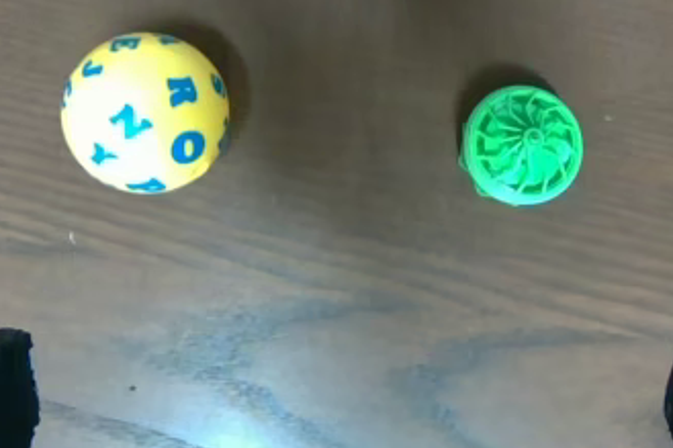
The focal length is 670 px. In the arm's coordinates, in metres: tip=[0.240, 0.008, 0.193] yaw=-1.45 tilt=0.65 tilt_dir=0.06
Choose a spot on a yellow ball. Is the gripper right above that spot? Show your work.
Yellow ball: pixel (144, 103)
Spot straight below the gripper: (315, 297)
Error right in the image ≈ -0.066 m
Error up in the image ≈ 0.071 m
Image right, in the arm's axes = (cos(yaw), sin(yaw)) = (cos(-1.45), sin(-1.45)) = (0.121, -0.993)
Image up, in the arm's axes = (-sin(yaw), cos(yaw)) = (0.993, 0.121)
Move = error right × image right + error up × image up = -0.066 × (0.121, -0.993) + 0.071 × (0.993, 0.121) = (0.063, 0.074) m
Goal = tip + move = (0.240, 0.008) + (0.063, 0.074) = (0.303, 0.082) m
Distance to move = √(0.063² + 0.074²) = 0.097 m
Lined up (within 0.02 m)? 0.097 ≥ 0.02, so no
